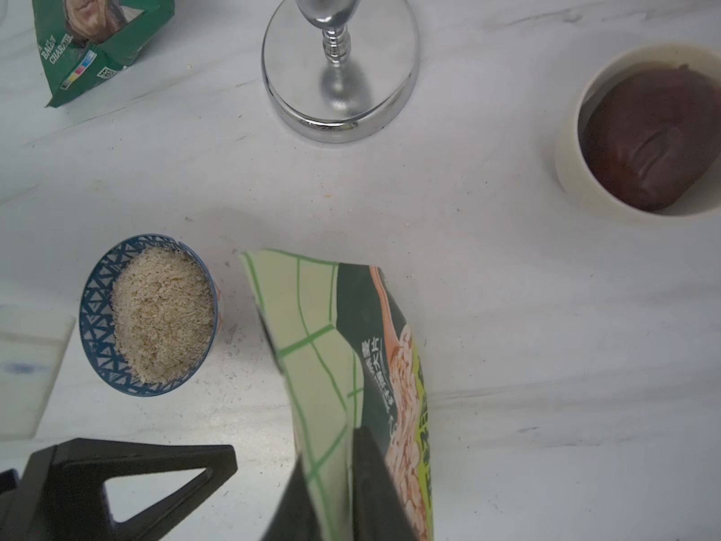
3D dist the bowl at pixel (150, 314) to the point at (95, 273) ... 5.4 centimeters
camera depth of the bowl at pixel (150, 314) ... 22.2 centimeters
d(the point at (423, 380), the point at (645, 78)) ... 25.0 centimeters
